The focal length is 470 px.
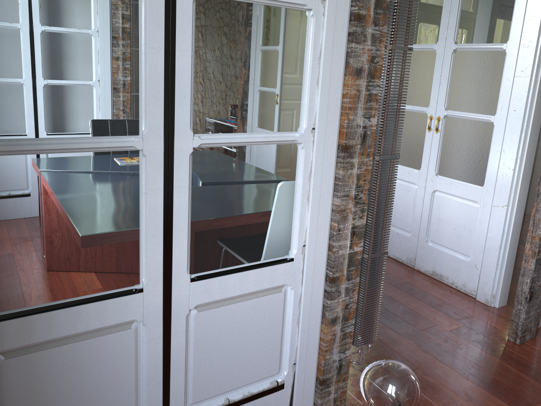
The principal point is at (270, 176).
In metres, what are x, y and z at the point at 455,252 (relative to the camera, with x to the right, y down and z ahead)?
(1.26, 0.52, 3.19)

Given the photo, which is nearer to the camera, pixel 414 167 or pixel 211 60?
pixel 211 60

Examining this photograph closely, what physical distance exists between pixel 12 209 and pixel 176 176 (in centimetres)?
43

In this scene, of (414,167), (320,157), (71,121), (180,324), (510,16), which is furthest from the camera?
(414,167)

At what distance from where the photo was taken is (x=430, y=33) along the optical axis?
323cm

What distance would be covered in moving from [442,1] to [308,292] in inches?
92.3

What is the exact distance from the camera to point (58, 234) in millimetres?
1242

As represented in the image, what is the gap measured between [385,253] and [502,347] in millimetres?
1187

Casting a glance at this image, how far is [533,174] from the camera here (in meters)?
5.06

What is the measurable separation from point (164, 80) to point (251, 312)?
2.82ft

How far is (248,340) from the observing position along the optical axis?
5.48 feet

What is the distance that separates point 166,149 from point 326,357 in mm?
1089

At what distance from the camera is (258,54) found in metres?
1.44

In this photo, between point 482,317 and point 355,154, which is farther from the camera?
point 482,317

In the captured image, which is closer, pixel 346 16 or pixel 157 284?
pixel 157 284

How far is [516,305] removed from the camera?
8.34 ft

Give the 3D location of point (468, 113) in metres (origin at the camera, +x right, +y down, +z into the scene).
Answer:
(1.28, -0.41, 3.02)

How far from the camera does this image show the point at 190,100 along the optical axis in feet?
4.43

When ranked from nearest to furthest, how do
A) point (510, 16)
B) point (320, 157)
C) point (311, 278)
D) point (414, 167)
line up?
point (320, 157)
point (311, 278)
point (510, 16)
point (414, 167)

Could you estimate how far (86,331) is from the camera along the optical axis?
134 cm

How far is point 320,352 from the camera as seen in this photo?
187cm

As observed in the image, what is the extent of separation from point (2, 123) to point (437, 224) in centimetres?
287

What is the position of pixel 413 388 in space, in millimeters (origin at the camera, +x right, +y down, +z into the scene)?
(541, 799, 1765)
